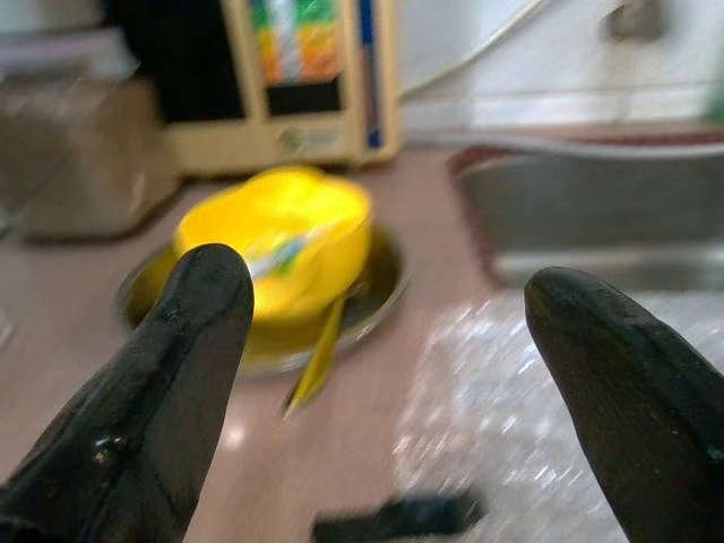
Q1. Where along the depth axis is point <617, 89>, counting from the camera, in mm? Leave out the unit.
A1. 558

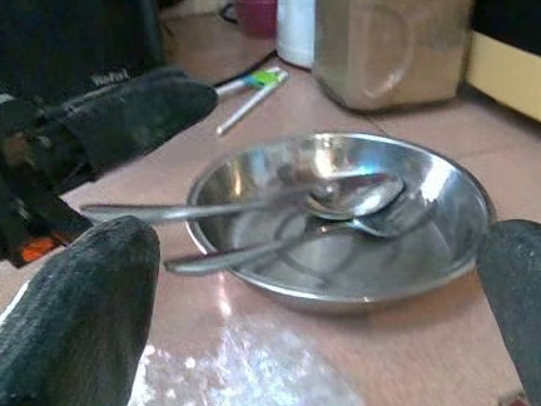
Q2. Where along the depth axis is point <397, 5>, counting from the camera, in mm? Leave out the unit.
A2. 385

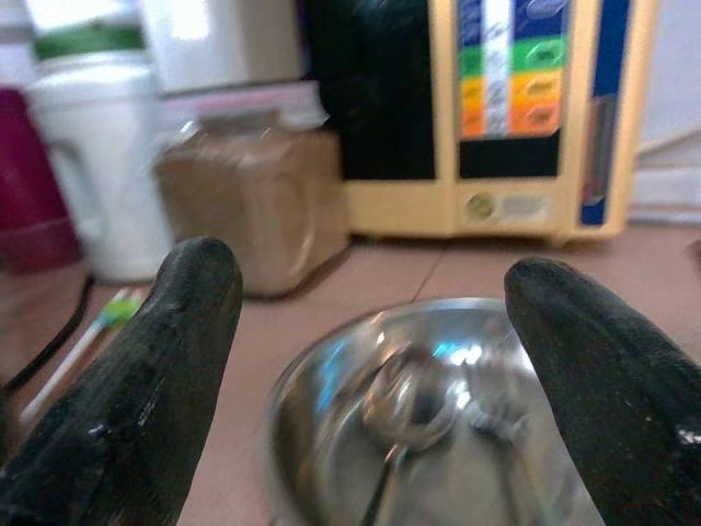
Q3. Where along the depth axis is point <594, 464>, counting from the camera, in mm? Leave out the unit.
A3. 73

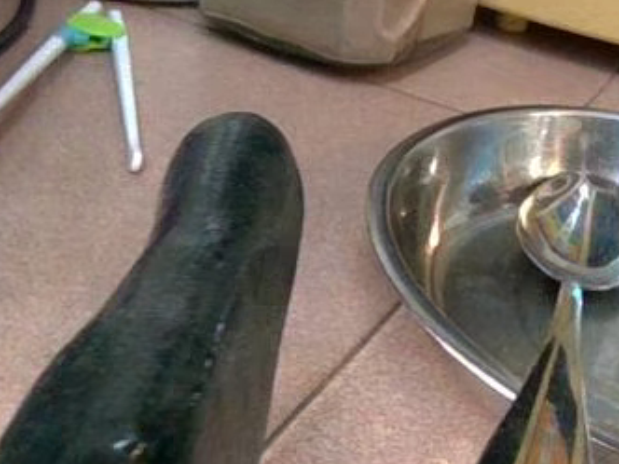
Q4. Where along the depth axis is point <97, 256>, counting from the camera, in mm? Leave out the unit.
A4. 227

